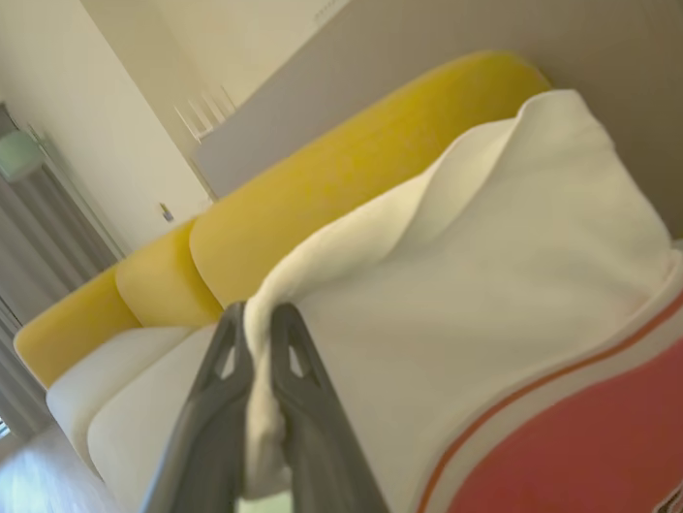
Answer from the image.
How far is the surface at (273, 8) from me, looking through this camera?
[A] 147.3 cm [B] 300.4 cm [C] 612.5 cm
A
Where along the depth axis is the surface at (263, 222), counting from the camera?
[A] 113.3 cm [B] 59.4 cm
A
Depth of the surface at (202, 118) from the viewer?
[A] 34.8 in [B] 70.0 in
B
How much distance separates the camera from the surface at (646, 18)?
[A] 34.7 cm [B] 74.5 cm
B
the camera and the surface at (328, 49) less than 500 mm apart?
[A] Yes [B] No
B
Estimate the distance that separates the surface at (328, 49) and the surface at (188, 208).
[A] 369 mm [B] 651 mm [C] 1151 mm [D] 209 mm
C
